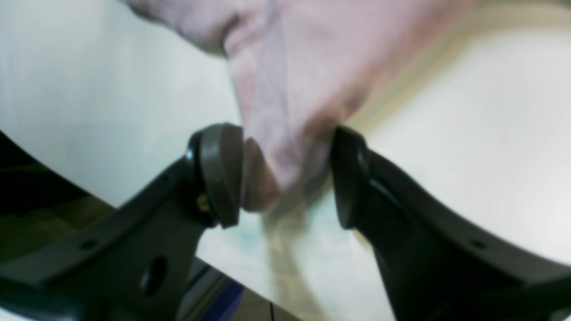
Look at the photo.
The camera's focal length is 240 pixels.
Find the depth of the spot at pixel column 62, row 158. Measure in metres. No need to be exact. The spot at pixel column 62, row 158 is at a depth of 0.17 metres.
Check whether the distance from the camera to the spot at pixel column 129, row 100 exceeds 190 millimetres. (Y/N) N
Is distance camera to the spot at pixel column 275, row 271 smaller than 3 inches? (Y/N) N
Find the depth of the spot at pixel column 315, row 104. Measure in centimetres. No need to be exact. The camera sees the spot at pixel column 315, row 104 at a depth of 9 centimetres.
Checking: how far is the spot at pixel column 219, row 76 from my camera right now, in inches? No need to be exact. The spot at pixel column 219, row 76 is at a depth of 5 inches.
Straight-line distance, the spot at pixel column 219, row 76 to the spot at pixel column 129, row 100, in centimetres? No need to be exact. The spot at pixel column 219, row 76 and the spot at pixel column 129, row 100 sit about 6 centimetres from each other.
